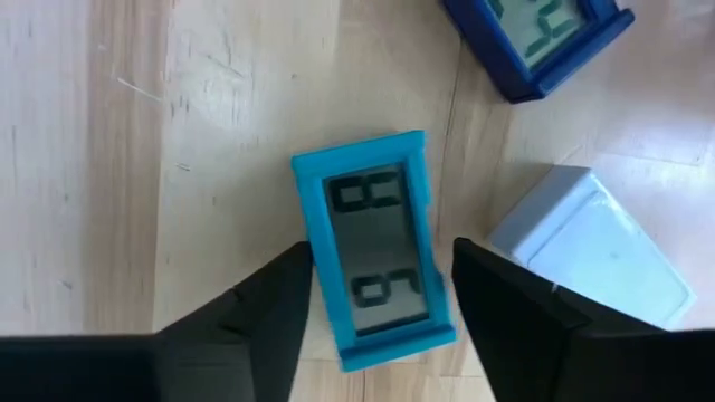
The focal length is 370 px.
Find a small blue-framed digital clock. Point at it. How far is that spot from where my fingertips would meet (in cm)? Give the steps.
Where the fingertips would meet: pixel (391, 262), depth: about 10.9 cm
Small blue-framed digital clock: pixel (363, 184), depth: about 9.7 cm
Forward = object depth - fingertip depth = 9.7 - 10.9 = -1.2 cm
Right of the fingertips: about -0.8 cm
Down from the fingertips: about -2.2 cm
Straight-line distance = sqrt(forward^2 + right^2 + down^2) = sqrt((-1.2)^2 + (-0.8)^2 + (-2.2)^2) = 2.6 cm
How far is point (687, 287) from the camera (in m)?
0.114
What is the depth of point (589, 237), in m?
0.107
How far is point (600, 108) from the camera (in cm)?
11.6
